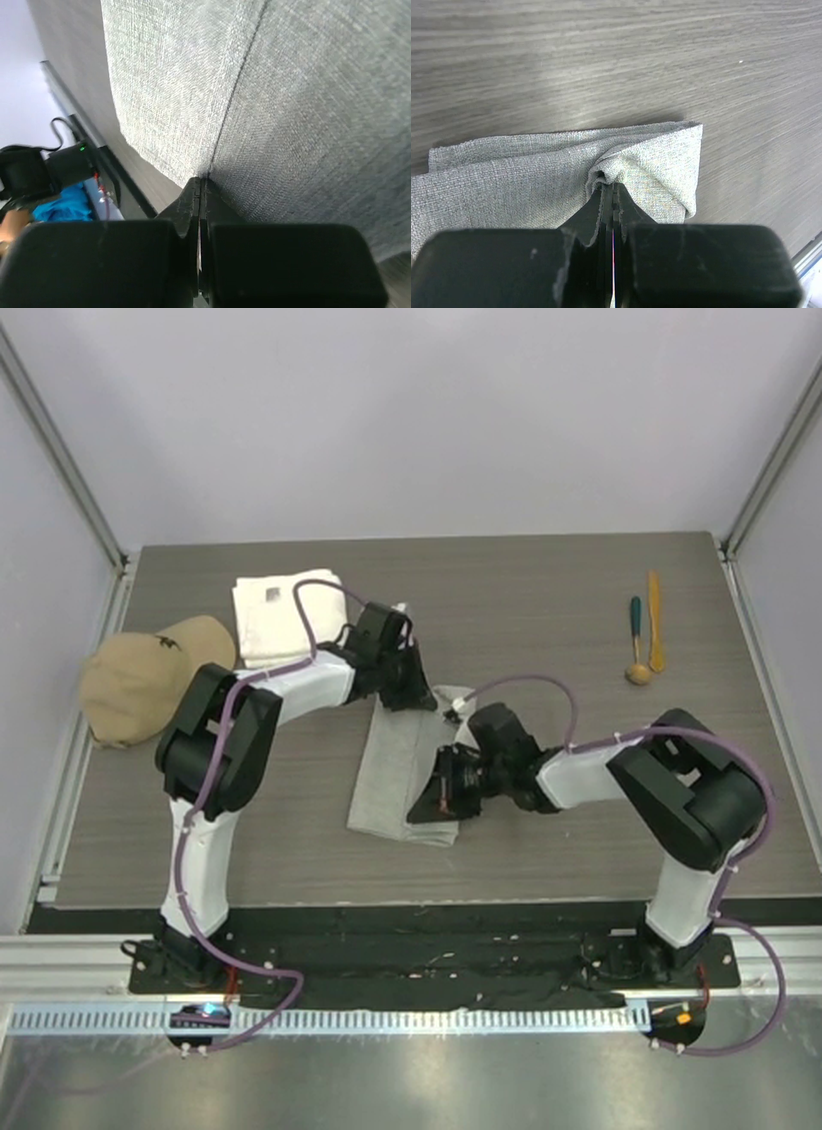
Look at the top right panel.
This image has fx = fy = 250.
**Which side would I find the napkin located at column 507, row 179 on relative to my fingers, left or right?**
Going by the photo, left.

